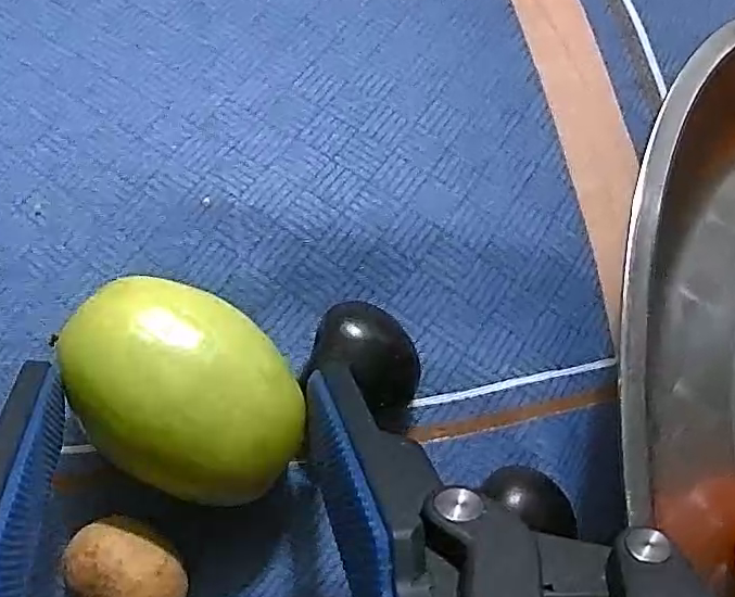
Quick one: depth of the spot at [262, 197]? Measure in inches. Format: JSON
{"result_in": 6.3}
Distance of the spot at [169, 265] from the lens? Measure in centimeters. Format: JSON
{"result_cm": 15.3}
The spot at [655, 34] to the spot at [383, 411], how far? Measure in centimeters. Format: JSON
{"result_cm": 15.3}
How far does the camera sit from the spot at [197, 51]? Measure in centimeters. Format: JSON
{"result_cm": 16.9}
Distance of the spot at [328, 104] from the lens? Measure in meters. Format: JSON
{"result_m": 0.170}
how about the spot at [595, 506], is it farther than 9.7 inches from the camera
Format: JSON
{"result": false}
